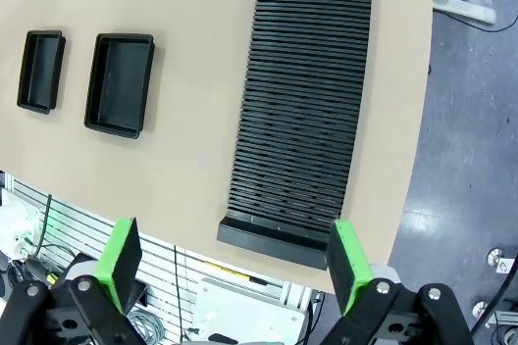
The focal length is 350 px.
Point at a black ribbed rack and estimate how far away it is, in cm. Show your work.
Position in the image: (303, 86)
Endpoints: (244, 92), (359, 108)
Size in the image = √((359 − 244)² + (108 − 92)²) = 116 px
Real size ≈ 17.6 cm
Distance = focal length × real size ÷ size in the image = 350 × 17.6 ÷ 116 = 53.1 cm
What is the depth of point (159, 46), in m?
0.628
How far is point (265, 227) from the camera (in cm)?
52.9
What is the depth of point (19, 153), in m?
0.812
